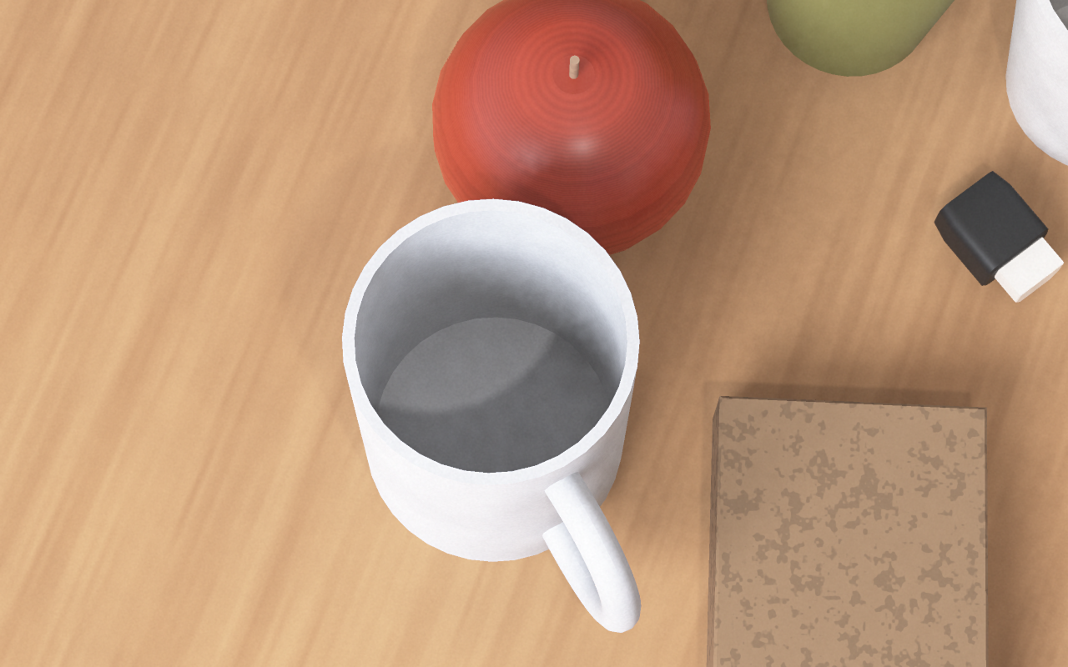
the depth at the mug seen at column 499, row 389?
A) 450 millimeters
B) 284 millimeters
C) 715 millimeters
C
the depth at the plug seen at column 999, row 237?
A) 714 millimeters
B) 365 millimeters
A
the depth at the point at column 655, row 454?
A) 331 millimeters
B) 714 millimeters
B
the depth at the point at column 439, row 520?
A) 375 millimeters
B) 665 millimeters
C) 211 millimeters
B
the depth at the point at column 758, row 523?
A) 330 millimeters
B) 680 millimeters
B
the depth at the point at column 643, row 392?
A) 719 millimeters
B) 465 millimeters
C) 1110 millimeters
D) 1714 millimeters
A
